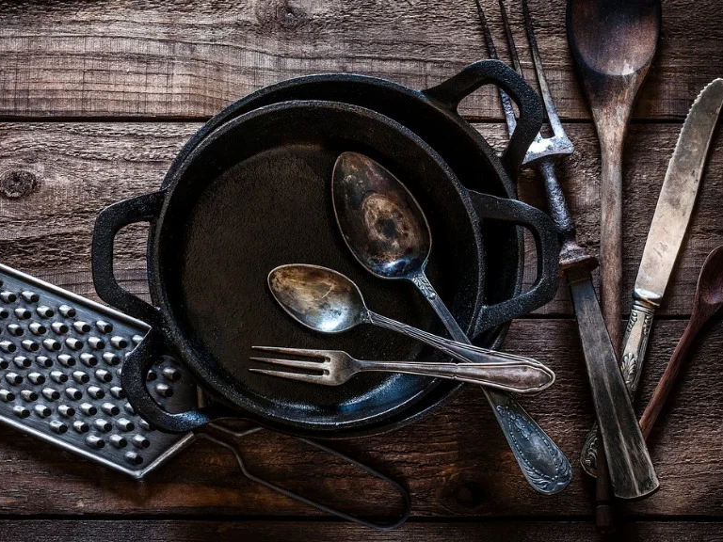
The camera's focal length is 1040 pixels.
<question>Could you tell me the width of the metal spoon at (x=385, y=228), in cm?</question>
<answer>roughly 4.4 centimetres</answer>
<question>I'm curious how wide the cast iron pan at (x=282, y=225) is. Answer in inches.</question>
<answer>roughly 6.8 inches</answer>
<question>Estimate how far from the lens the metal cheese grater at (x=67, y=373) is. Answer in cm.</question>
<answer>roughly 56.8 centimetres</answer>
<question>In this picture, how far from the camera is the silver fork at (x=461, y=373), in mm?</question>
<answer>roughly 498 millimetres</answer>
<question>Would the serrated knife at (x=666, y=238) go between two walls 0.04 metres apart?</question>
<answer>yes</answer>
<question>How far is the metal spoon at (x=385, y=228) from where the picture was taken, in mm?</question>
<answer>roughly 552 millimetres</answer>
